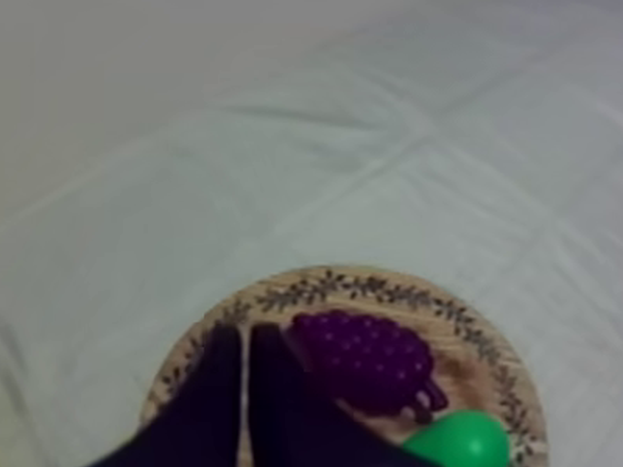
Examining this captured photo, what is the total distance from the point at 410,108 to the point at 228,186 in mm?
246

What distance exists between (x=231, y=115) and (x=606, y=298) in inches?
18.01

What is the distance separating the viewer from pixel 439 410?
44.6cm

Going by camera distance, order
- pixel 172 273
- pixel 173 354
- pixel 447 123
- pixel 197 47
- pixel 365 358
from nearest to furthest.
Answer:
pixel 365 358
pixel 173 354
pixel 172 273
pixel 197 47
pixel 447 123

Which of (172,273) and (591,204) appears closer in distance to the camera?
(172,273)

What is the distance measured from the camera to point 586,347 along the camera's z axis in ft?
1.69

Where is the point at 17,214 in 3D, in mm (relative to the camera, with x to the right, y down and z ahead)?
(-304, -20, 576)

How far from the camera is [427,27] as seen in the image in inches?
32.50

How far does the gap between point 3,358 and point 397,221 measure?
0.40m

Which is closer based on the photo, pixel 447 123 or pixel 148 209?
pixel 148 209

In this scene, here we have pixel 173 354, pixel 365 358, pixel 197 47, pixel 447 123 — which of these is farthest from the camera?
pixel 447 123

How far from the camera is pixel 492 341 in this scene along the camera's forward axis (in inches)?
19.83

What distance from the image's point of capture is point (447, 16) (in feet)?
2.79

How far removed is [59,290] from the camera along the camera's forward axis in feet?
1.72

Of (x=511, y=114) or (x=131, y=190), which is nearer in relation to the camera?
(x=131, y=190)

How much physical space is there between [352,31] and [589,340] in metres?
0.51

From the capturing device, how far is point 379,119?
0.69m

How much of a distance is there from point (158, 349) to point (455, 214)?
32.2 centimetres

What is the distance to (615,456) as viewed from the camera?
17.73 inches

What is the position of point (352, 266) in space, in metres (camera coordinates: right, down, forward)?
(0.037, 0.030, 0.544)

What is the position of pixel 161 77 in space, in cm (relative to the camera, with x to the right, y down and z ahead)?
(-16.1, -17.0, 62.5)

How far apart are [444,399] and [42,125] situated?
1.483ft

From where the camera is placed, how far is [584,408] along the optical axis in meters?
0.48
